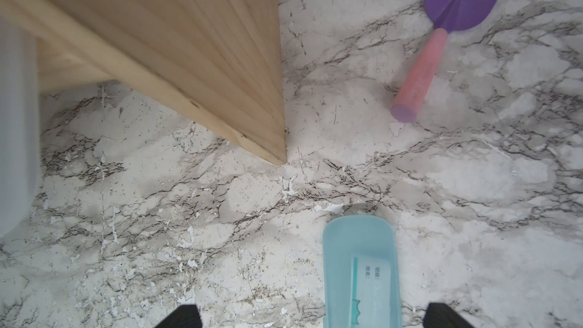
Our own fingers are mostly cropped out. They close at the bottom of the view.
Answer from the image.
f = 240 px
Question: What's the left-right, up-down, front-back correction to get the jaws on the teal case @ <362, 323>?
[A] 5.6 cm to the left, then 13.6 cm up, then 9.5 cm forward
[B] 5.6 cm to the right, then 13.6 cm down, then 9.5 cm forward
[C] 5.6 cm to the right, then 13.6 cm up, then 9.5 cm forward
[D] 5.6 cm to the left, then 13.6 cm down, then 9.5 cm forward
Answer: [B] 5.6 cm to the right, then 13.6 cm down, then 9.5 cm forward

